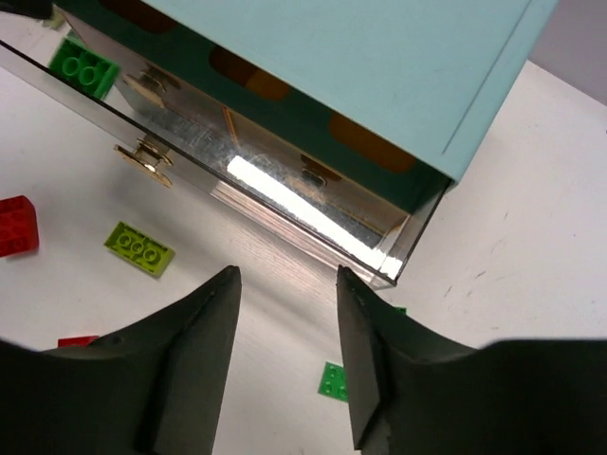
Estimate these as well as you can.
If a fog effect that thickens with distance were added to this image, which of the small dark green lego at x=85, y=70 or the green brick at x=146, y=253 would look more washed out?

the green brick

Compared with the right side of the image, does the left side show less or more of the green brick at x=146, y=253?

more

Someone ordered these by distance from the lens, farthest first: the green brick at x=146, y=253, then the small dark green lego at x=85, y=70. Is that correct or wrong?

correct

